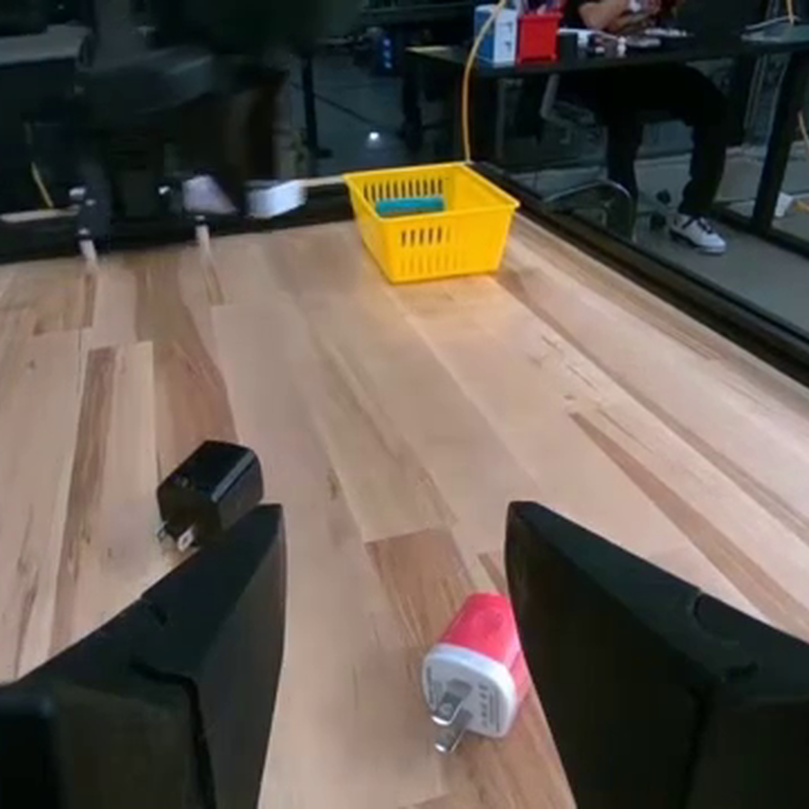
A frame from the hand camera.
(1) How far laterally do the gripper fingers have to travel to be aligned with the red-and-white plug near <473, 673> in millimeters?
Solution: Right by 31 millimeters
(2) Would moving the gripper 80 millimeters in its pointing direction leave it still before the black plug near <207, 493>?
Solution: Yep
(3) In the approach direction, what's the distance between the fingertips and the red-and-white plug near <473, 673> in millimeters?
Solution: 82 millimeters
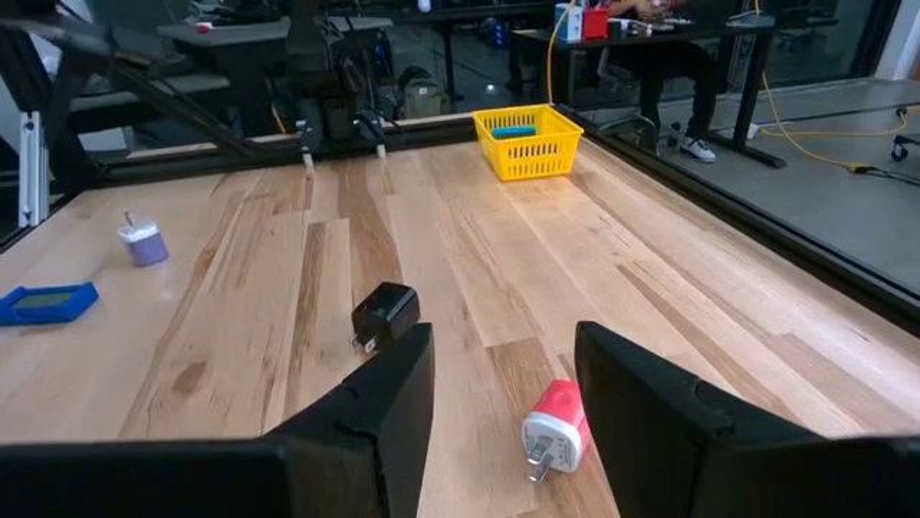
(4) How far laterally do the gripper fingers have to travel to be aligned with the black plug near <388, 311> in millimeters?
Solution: Left by 64 millimeters
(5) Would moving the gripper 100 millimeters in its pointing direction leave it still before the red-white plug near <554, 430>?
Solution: Nope
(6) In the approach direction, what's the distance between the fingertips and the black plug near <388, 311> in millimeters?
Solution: 185 millimeters
